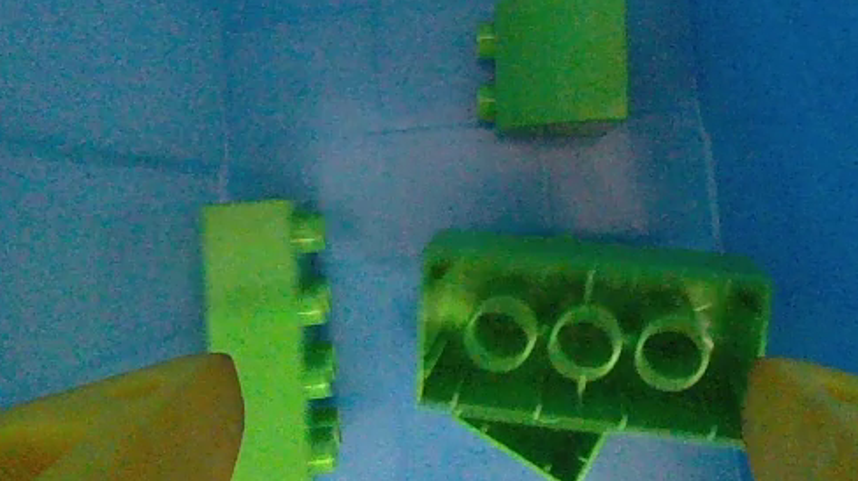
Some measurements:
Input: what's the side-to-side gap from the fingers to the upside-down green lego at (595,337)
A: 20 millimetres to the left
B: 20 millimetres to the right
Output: B
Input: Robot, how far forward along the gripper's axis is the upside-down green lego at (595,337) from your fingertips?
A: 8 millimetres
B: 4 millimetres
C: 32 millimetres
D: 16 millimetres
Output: C
